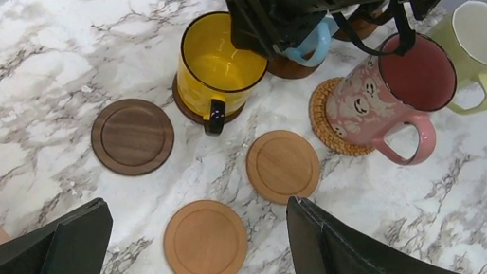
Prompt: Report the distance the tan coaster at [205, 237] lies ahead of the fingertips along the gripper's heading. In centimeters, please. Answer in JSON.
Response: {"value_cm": 10.9}

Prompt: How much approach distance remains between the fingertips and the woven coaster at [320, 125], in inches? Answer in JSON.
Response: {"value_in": 9.7}

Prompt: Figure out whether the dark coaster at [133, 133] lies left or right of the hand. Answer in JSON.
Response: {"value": "left"}

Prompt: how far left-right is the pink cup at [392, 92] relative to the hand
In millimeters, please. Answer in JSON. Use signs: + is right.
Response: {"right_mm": 177}

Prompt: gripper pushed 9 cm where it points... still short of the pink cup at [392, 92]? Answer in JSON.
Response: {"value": true}

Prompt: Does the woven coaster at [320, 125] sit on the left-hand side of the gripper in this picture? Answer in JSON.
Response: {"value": false}

